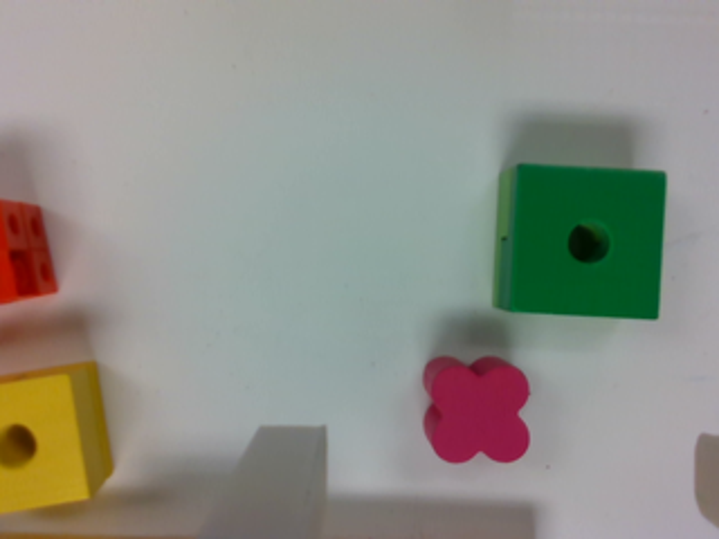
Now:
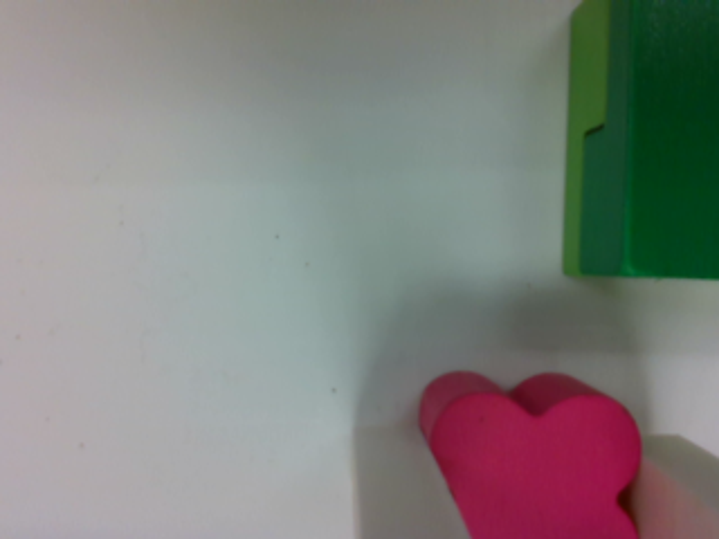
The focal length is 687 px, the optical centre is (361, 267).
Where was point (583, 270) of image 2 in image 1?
[500, 306]
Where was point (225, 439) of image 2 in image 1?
[318, 388]
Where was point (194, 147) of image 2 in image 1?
[305, 241]
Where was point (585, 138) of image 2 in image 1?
[501, 241]
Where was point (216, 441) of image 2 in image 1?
[313, 389]
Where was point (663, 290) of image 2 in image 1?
[546, 316]
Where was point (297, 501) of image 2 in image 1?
[354, 421]
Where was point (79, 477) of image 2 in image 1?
[245, 405]
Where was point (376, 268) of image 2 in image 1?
[396, 303]
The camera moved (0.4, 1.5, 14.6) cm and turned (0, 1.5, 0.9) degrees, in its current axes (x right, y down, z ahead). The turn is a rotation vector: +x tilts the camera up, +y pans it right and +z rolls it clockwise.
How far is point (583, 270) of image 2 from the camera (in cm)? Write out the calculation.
In image 1: (500, 306)
Lens distortion: small
With the camera's turn undone = (500, 306) rotated by (0, -1.5, -0.9) degrees = (482, 304)
Parallax in x = 482 - 583 = -101 px
Pixels from centre = 482 - 361 = 121 px
Depth = (focal length × move right - pixels from centre × move ahead) / parallax = (687 × 0.4 - 121 × 14.6) / (-101) = (274.8 - 1766.6) / (-101) = -1491.8 / (-101) = 14.8 cm
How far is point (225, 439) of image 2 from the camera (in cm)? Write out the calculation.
In image 1: (318, 388)
Lens distortion: small
With the camera's turn undone = (318, 388) rotated by (0, -1.5, -0.9) degrees = (302, 389)
Parallax in x = 302 - 225 = 77 px
Pixels from centre = 302 - 361 = -59 px
Depth = (focal length × move right - pixels from centre × move ahead) / parallax = (687 × 0.4 - (-59) × 14.6) / 77 = (274.8 - (-861.4)) / 77 = 1136.2 / 77 = 14.8 cm
